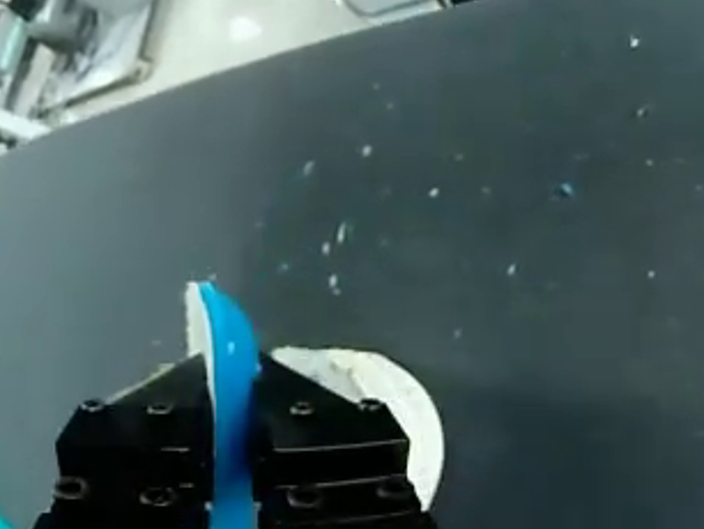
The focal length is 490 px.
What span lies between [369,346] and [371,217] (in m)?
0.053

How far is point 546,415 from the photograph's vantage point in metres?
0.158

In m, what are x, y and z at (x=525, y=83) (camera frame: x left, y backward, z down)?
(-0.073, -0.177, -0.067)

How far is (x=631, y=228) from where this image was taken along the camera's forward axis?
151 millimetres

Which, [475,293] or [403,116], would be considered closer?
[475,293]

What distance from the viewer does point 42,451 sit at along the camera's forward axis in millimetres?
310

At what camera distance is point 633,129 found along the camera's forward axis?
154mm

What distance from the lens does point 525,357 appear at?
0.542 ft

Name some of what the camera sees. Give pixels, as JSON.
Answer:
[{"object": "insole", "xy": [212, 327]}]

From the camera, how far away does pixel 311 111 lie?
0.229m

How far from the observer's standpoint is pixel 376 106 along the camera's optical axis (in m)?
0.211

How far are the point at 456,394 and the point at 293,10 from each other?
1.321 metres

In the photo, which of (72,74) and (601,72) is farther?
(72,74)

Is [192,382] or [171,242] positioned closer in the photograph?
[192,382]

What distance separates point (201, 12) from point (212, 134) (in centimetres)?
149.6

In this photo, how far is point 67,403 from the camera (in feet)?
0.979

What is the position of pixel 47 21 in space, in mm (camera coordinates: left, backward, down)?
(1275, -1594, -1033)

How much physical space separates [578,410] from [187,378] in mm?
130
